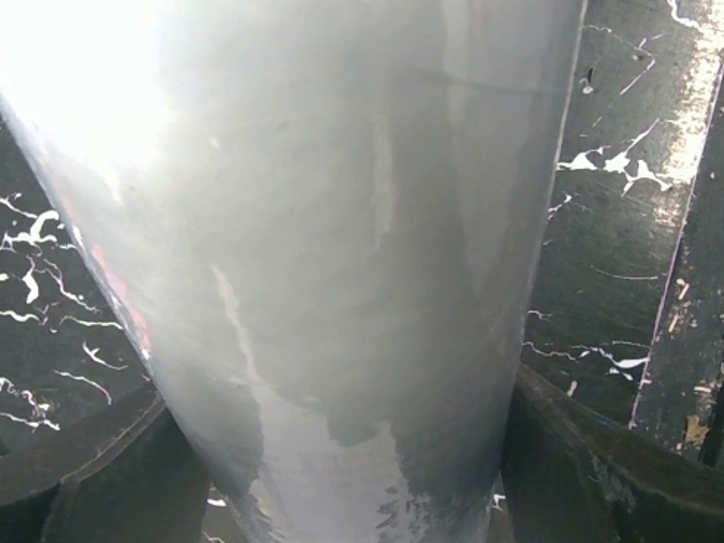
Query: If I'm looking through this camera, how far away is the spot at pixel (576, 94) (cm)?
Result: 25.7 cm
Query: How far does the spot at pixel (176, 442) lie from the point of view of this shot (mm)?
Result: 111 mm
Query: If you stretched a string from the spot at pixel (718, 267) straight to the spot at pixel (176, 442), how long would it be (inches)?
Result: 9.1 in
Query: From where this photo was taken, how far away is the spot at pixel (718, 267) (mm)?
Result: 256 mm
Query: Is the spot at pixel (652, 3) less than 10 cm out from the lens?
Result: no
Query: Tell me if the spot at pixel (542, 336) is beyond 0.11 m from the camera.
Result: yes
